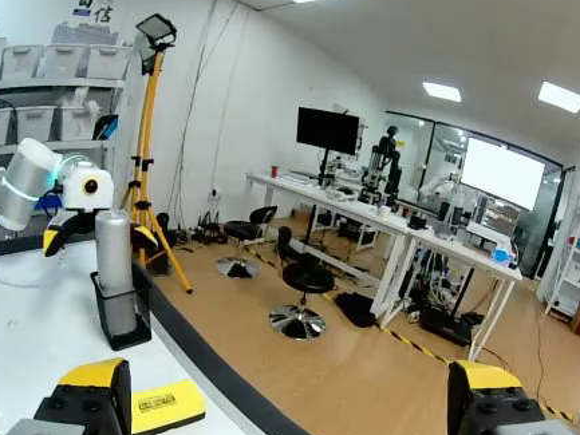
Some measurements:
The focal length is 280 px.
- lens-to-spot at 237,226 distance: 7.3 ft
- the spot at 320,56 range from camera: 11.9 ft
- the spot at 263,129 range from camera: 10.8 ft
- the spot at 419,398 to the spot at 320,56 straight line: 13.6 ft
- the spot at 419,398 camera depth: 3.9 ft
- measured depth of the spot at 494,177: 5.2 ft
- the spot at 519,138 z-depth: 12.4 ft
